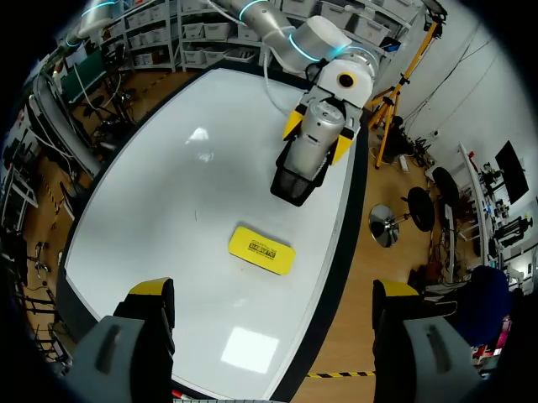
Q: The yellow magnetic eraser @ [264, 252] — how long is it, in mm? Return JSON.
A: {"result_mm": 109}
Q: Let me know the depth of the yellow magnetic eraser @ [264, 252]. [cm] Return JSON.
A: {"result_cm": 28.3}
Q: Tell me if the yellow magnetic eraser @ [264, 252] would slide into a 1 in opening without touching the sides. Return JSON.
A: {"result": false}
